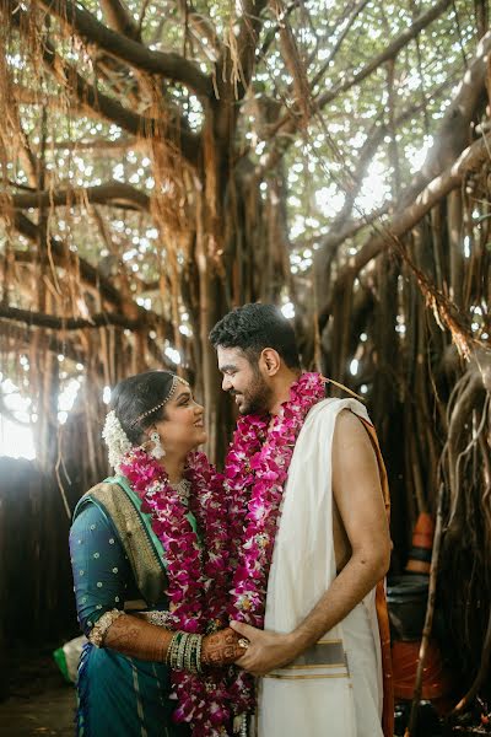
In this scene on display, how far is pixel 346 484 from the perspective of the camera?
1.82 metres

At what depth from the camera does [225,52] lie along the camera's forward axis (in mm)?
3816

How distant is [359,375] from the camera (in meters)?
4.96

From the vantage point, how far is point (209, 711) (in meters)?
1.92

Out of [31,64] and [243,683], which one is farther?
[31,64]

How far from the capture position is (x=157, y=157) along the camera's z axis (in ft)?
12.6

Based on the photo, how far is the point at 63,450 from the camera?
6.19 m

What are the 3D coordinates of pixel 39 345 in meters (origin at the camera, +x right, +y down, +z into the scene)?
(-1.20, -0.13, 4.72)

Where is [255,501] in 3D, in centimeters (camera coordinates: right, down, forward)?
(3, 33, 198)

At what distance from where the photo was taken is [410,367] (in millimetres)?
4656

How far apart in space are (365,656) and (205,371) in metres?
2.67

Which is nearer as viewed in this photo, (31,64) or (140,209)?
(31,64)

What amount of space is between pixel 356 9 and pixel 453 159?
130 centimetres

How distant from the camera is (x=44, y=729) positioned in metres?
4.26

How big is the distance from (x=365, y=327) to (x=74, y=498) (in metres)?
2.82

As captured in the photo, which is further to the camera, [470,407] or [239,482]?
[470,407]

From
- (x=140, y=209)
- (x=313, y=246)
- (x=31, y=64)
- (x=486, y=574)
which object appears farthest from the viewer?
(x=313, y=246)

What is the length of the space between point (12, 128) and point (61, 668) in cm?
327

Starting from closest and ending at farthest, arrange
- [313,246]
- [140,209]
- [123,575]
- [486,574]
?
[123,575] < [486,574] < [140,209] < [313,246]

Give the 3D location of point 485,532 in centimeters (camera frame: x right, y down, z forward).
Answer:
(118, 81, 398)

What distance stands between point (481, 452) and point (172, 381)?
6.55ft

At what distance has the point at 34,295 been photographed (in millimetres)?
4527

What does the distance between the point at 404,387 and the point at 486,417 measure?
1.03 m
